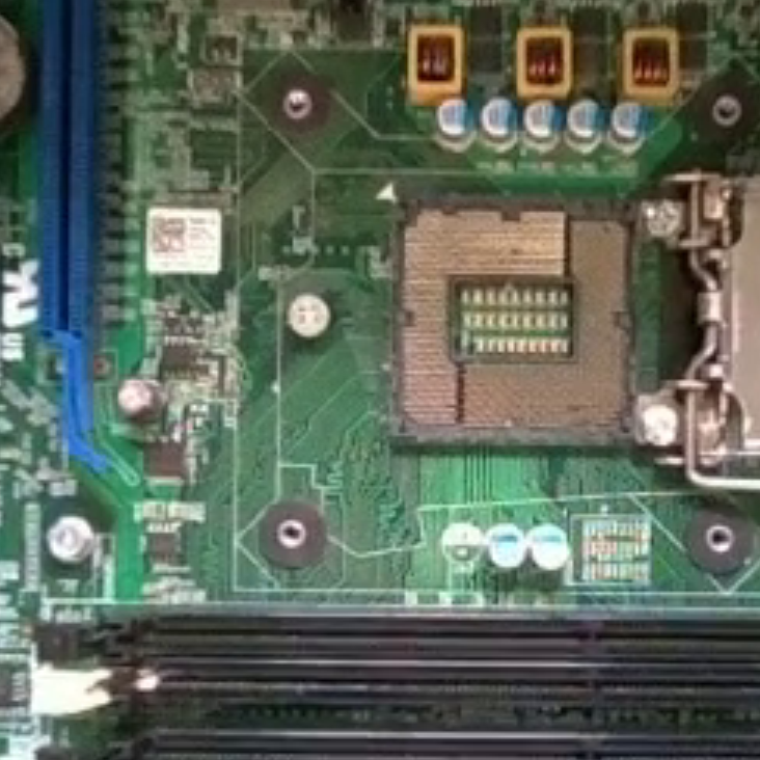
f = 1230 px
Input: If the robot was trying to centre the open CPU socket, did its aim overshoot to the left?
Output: Yes.
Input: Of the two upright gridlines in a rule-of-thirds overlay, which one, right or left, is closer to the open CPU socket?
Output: Right.
